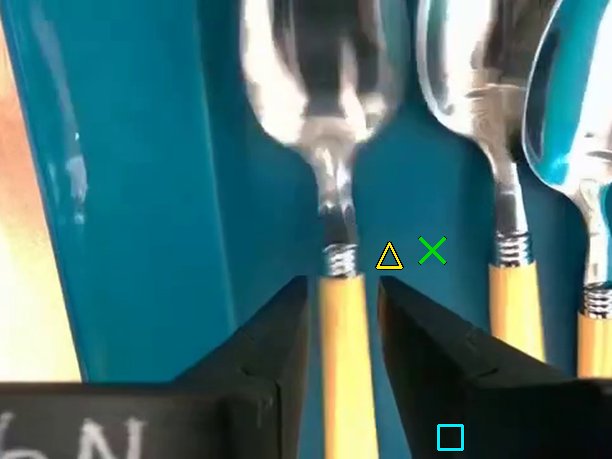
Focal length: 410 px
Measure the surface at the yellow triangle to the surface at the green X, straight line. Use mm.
About 13 millimeters.
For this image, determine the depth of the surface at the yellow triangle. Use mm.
It's 131 millimeters away.
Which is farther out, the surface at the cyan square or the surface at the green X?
The surface at the green X is the farther one.
